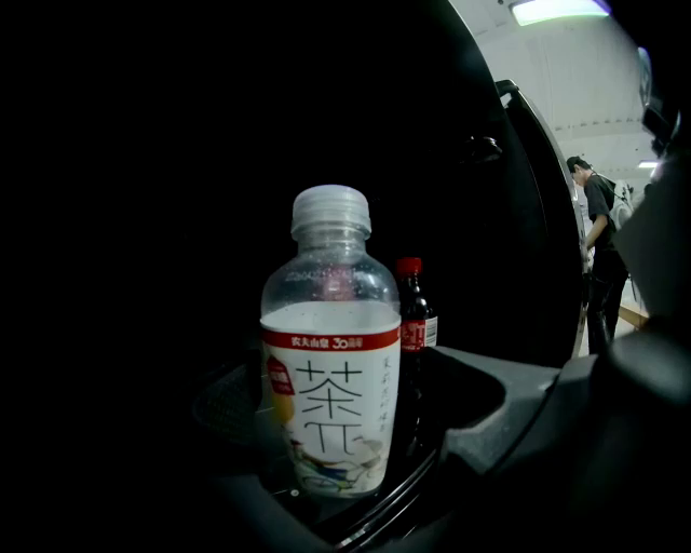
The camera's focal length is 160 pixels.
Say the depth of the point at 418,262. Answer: ~0.164m
